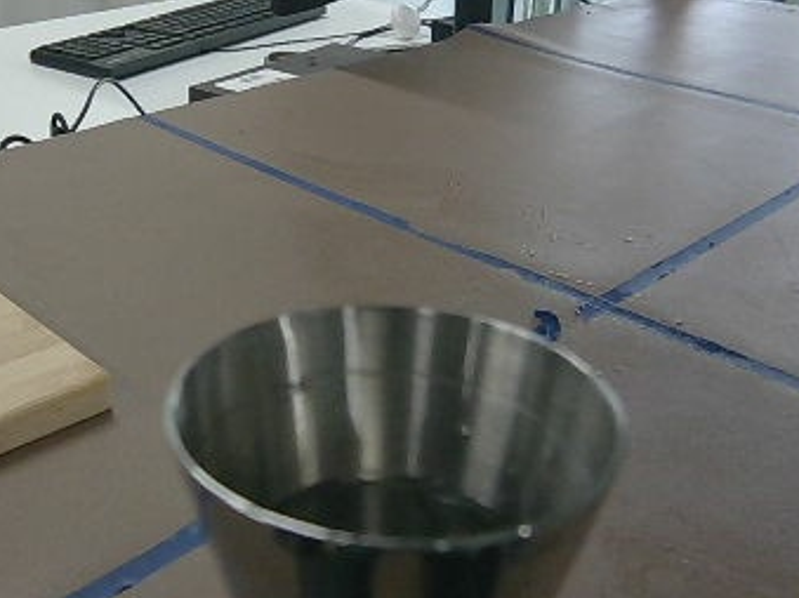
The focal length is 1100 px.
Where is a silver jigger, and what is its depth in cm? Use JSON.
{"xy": [399, 467], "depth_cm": 19.5}
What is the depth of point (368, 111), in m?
0.849
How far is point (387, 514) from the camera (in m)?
0.188
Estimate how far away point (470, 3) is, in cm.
118.2
